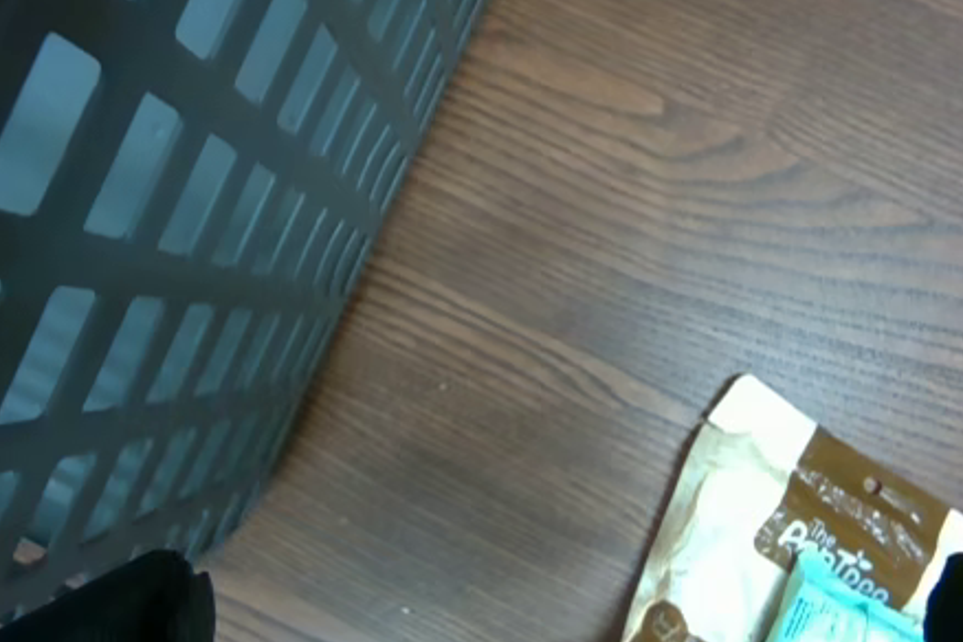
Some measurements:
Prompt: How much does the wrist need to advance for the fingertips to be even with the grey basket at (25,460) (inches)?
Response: 1.8 inches

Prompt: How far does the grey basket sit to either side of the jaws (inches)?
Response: Left: 4.1 inches

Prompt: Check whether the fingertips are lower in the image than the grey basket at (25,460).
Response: Yes

